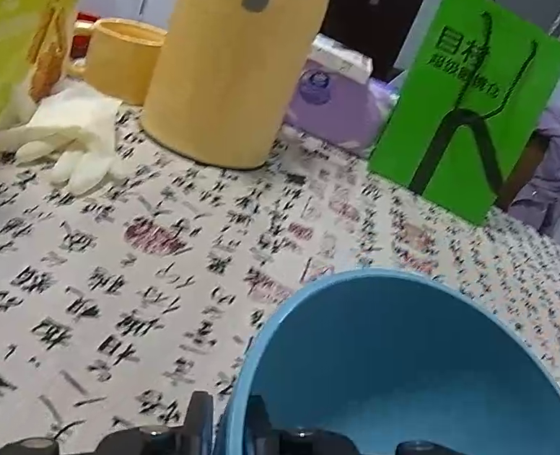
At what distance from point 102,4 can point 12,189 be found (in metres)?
2.856

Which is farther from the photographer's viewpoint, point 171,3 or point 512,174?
point 171,3

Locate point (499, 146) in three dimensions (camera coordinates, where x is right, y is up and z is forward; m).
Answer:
(0.293, 0.111, 0.674)

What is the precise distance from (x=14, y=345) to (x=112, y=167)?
0.211m

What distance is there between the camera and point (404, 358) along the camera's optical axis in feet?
0.659

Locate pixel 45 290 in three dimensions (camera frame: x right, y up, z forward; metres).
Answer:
(-0.142, -0.037, 0.304)

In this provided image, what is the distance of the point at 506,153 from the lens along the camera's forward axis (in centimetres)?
67.7

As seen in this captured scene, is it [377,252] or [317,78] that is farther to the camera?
[317,78]

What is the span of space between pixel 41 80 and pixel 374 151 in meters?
0.431

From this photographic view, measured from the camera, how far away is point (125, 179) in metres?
0.452

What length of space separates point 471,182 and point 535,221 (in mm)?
798

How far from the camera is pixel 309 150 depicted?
0.679 m

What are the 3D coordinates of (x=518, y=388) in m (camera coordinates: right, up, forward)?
(0.097, -0.062, 0.194)

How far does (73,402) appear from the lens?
24.8cm

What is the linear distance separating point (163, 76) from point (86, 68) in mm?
138

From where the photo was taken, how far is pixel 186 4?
0.487 metres

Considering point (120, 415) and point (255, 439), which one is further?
point (120, 415)

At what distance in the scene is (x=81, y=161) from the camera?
1.394ft

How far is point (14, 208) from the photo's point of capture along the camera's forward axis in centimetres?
35.9

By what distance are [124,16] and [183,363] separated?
9.692ft

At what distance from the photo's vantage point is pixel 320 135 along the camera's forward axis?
745 mm

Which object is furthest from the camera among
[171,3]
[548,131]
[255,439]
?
[171,3]

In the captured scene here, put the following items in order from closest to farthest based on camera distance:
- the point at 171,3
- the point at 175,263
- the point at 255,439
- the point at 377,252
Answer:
1. the point at 255,439
2. the point at 175,263
3. the point at 377,252
4. the point at 171,3
